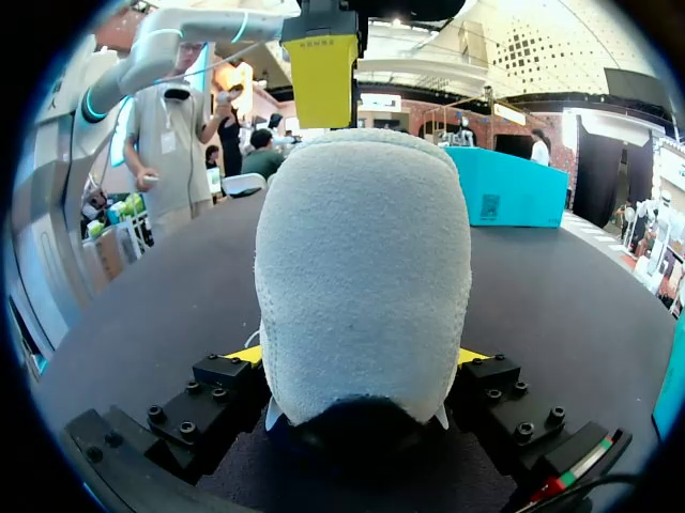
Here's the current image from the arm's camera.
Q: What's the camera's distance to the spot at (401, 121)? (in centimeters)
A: 564.0
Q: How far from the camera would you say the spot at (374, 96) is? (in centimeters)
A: 535.4
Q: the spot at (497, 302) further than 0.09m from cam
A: yes
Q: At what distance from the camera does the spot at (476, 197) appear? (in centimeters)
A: 34.1
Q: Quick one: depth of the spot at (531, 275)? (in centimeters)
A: 21.5
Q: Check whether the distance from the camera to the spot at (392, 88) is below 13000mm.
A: yes
